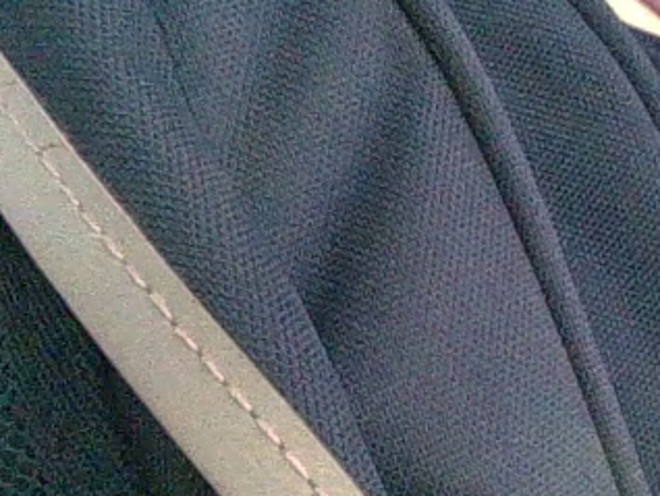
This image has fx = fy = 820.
Quick one: depth of pixel (326,223)?
Answer: 3.9 inches
Find the distance between pixel (268,426) and pixel (21,395).
Answer: 1.3 inches
how far away is pixel (418,480) from pixel (401,254)
Answer: 1.1 inches
